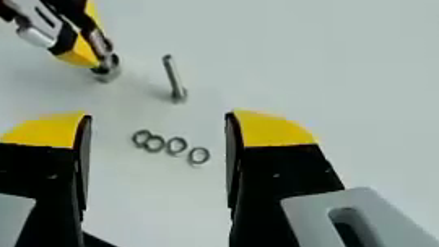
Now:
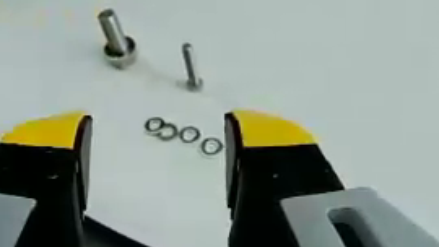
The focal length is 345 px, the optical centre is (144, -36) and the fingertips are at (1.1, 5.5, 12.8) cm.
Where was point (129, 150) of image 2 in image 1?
[117, 163]
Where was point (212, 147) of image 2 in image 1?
[200, 156]
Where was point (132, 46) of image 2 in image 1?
[116, 60]
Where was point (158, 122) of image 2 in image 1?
[145, 135]
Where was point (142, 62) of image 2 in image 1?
[126, 76]
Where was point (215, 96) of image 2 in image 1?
[198, 107]
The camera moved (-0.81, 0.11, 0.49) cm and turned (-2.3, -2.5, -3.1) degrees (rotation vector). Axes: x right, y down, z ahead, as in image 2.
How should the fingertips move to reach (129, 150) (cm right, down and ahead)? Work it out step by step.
In image 1: (117, 163)
Lens distortion: too large to triangulate
Depth by eye ~ 27.7 cm
Right of the camera ~ -1.3 cm
Down from the camera ~ 16.7 cm
Offset = (right, down, depth) - fingertips = (-1.3, 16.7, 27.7) - (1.1, 5.5, 12.8) = (-2.4, 11.2, 14.9) cm
Between the fingers? no
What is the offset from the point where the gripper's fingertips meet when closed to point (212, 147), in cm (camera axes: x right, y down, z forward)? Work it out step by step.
In image 1: (200, 156)
Lens distortion: too large to triangulate
Depth by eye ~ 26.0 cm
Right of the camera ~ 5.8 cm
Down from the camera ~ 15.6 cm
Offset = (right, down, depth) - fingertips = (5.8, 15.6, 26.0) - (1.1, 5.5, 12.8) = (4.7, 10.1, 13.2) cm
Between the fingers? no
